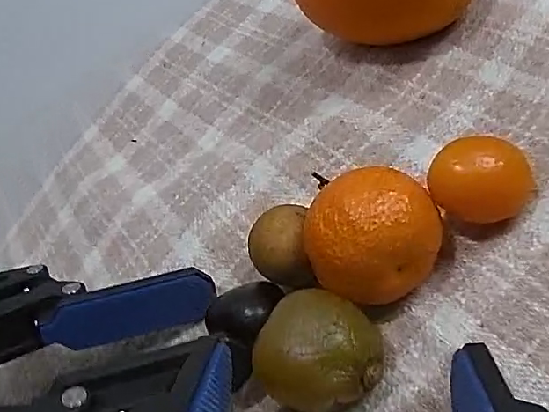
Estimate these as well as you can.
[request] I need the width of the green fruit. Answer in inches. Just the number.
[reply] 1.3
[request] distance from camera to the green fruit, in inches? Just the number.
[reply] 5.1
